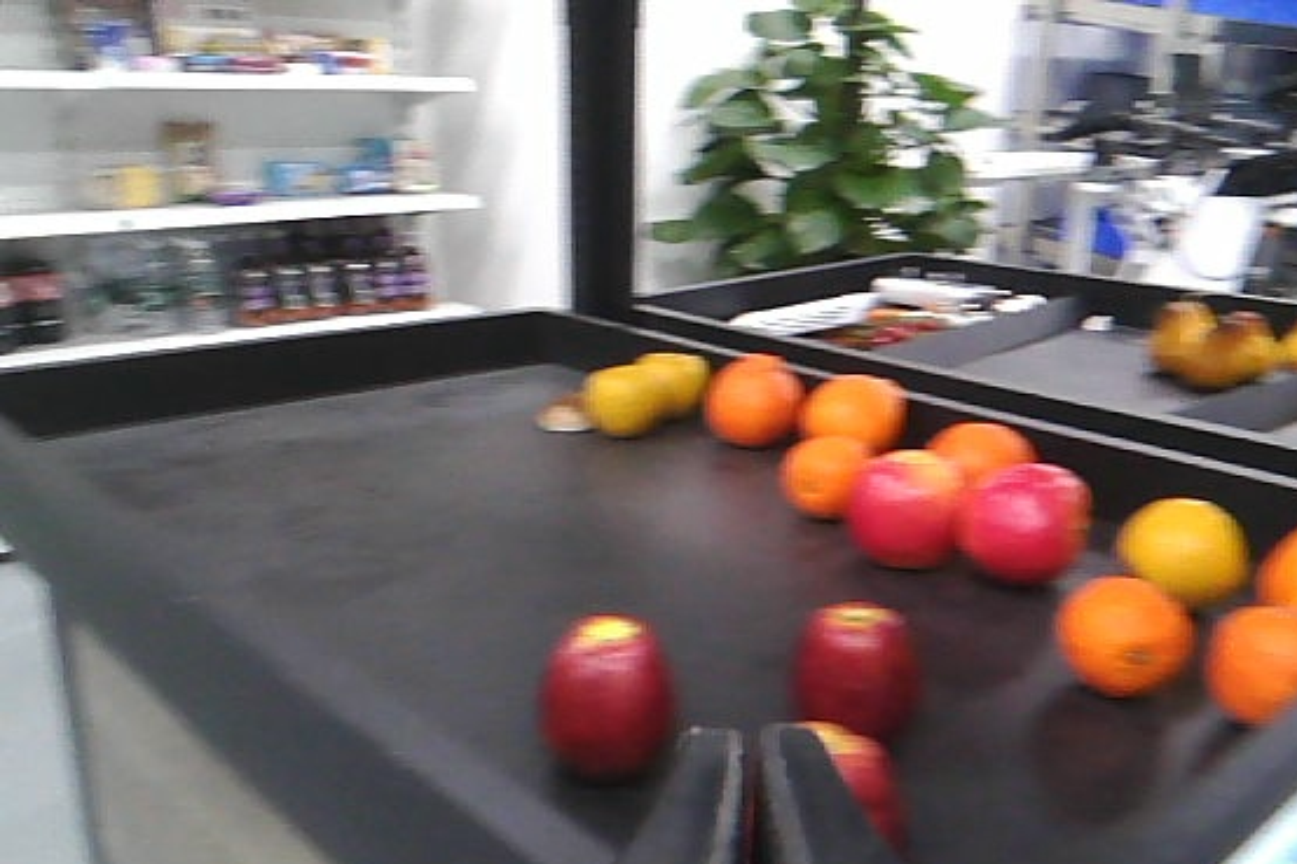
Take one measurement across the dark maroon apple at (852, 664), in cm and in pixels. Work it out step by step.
Actual size ≈ 7.1 cm
Endpoints: (796, 649), (918, 683)
Size in the image = √((918 - 796)² + (683 - 649)²) = 127 px
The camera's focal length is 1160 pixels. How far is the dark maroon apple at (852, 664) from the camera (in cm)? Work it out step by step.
Depth = focal length · actual size / size in the image = 1160 · 7.1 / 127 = 64.9 cm
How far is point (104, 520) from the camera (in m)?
0.789
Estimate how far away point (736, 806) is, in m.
0.098
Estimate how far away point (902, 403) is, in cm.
114.8
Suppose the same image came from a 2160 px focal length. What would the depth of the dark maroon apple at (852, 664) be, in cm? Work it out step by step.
Depth = focal length · actual size / size in the image = 2160 · 7.1 / 127 = 120.8 cm
